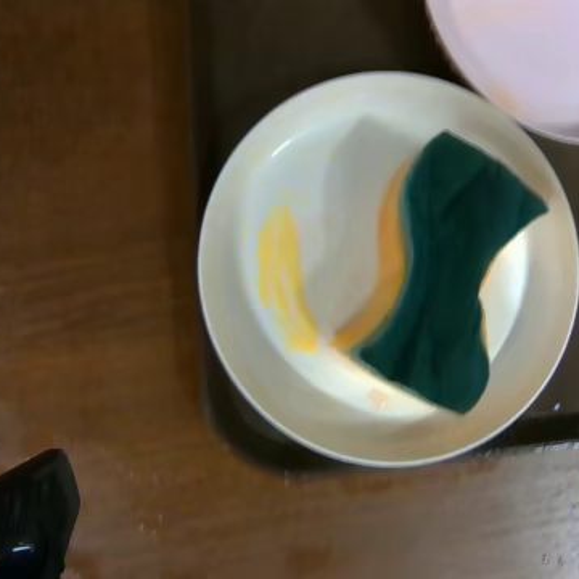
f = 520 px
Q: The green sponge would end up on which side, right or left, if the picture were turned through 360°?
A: Right
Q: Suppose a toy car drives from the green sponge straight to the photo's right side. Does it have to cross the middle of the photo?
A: No
